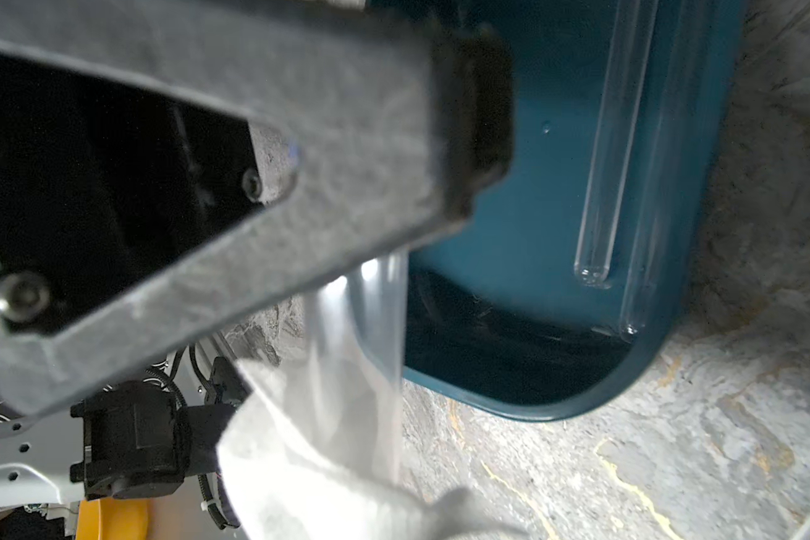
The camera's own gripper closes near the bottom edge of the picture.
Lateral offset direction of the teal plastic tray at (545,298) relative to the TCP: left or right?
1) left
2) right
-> 2
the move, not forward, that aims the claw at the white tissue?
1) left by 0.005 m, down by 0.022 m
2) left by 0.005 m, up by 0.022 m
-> 2
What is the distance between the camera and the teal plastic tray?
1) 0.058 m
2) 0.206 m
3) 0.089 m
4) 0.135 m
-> 2
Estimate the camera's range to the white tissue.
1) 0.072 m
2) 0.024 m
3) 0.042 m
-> 1
